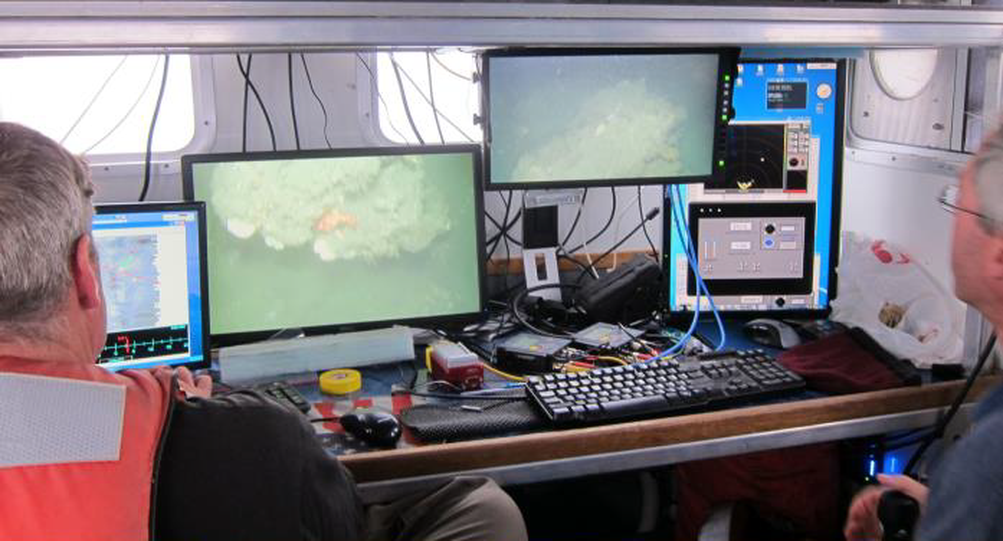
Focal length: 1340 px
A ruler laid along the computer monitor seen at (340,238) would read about 48.0cm.
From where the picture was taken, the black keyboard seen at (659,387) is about 215.6cm away.
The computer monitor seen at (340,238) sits 235.6cm from the camera.
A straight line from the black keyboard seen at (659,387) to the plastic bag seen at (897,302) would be 56.1cm long.
